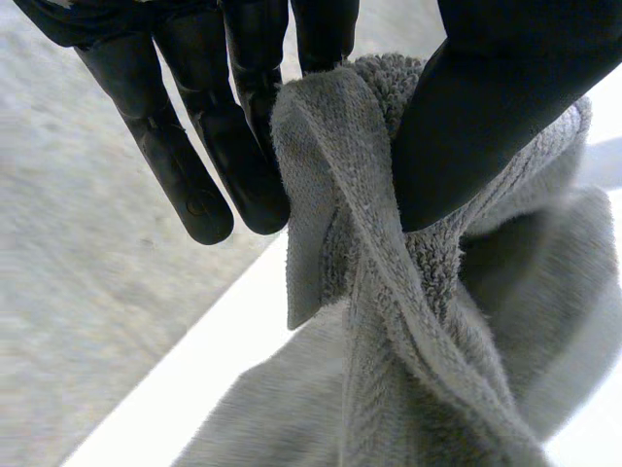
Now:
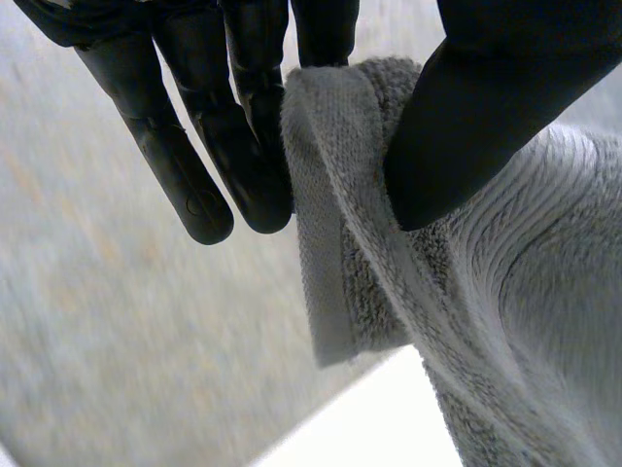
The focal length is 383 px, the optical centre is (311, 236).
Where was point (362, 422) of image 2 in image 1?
[126, 453]
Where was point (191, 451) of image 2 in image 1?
out of view
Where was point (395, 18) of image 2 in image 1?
out of view
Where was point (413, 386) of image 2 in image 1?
[191, 386]
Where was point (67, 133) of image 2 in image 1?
out of view
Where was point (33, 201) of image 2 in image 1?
out of view
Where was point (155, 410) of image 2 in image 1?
out of view
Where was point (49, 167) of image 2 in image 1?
out of view
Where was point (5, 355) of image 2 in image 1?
out of view
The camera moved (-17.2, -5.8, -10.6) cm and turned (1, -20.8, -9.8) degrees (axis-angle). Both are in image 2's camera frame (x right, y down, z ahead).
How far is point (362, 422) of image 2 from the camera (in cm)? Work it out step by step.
Match in image 1: (126, 453)
Lens distortion: small
Corrected for the turn = (126, 453) rotated by (-1, 20.8, 9.8) degrees = (246, 417)
Parallax in x = 246 - 362 = -116 px
Pixels from centre = 246 - 311 = -65 px
Depth = (focal length * move right - pixels from centre * move ahead) / parallax = (383 * (-17.2) - (-65) * (-10.6)) / (-116) = (-6587.6 - 689) / (-116) = -7276.6 / (-116) = 62.7 cm
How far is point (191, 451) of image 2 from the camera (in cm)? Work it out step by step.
Match in image 1: out of view, so can't triangulate
Depth ~ 64.2 cm
